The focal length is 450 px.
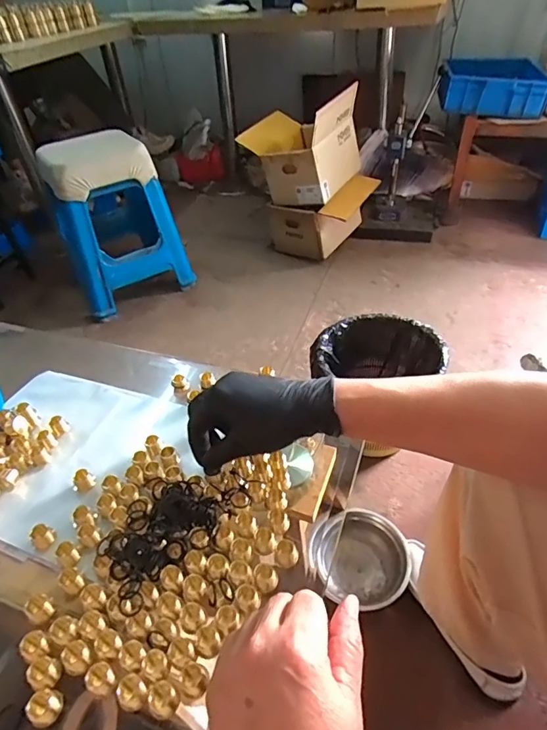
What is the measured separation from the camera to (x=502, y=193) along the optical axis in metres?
2.038

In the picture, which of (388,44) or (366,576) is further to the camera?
(388,44)

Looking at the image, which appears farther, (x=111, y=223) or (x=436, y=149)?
(x=436, y=149)

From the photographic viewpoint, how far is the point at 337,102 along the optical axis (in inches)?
57.96

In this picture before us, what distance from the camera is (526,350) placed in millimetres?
1312

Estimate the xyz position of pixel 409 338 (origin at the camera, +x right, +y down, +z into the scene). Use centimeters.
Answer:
(31.2, -6.1, 102.0)

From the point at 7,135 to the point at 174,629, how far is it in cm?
203.2

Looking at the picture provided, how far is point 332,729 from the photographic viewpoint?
0.735 feet

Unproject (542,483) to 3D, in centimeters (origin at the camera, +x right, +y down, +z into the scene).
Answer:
(23.2, 10.2, 38.5)

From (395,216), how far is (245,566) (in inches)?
68.60

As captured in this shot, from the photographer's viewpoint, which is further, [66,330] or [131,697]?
[66,330]

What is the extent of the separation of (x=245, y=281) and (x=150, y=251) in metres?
0.347

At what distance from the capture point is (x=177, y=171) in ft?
7.776

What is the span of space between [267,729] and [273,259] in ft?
5.301

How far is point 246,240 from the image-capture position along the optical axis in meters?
1.813

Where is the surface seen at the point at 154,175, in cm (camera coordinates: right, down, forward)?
(-36.3, -58.1, 136.5)

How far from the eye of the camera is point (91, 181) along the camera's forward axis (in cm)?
136.3

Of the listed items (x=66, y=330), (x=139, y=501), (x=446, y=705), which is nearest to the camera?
(x=139, y=501)

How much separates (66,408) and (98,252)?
99.0 cm

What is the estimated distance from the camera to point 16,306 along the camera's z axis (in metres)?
1.472

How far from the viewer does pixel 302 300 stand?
5.035 feet

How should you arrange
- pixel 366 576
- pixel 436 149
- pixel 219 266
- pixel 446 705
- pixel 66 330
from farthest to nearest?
pixel 436 149 → pixel 219 266 → pixel 66 330 → pixel 366 576 → pixel 446 705

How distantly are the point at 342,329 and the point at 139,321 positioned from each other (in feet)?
2.474
